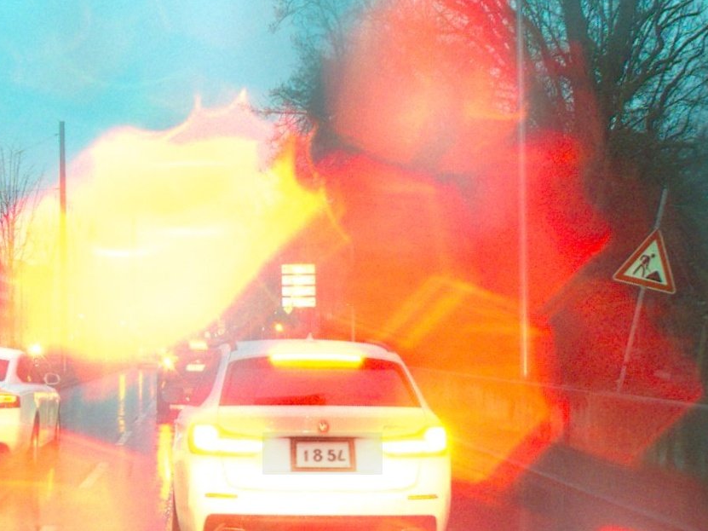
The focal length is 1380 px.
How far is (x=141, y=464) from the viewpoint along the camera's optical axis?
7966 millimetres

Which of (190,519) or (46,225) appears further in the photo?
(46,225)

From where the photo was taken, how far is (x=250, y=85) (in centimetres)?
7310

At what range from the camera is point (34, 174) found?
135 ft

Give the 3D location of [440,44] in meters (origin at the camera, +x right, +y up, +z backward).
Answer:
(1.63, 4.01, -26.90)

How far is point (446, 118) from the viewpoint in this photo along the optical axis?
31.5 m

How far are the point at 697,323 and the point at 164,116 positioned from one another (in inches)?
2266

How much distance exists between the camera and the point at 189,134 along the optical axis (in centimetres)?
7297

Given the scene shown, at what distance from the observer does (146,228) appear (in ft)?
240

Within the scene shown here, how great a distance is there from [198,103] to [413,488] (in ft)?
216

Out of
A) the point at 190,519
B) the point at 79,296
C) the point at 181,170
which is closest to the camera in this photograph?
the point at 190,519

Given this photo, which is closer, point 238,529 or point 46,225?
point 238,529

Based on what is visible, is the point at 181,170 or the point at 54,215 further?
the point at 181,170

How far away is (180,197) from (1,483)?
59536 millimetres

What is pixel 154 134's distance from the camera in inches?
2865

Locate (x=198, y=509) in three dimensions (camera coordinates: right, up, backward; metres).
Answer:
(-0.92, -1.38, -8.09)

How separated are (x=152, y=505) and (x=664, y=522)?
17.1 feet

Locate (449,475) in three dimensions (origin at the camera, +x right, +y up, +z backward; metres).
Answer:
(0.57, -1.19, -8.25)

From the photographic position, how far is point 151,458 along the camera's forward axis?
7.99 m

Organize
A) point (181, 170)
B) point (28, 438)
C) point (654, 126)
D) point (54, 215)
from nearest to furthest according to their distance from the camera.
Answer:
point (28, 438) → point (654, 126) → point (54, 215) → point (181, 170)

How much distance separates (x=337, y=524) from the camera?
8.08 m

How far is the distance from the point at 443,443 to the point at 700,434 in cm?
600

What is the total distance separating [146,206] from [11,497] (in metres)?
59.3
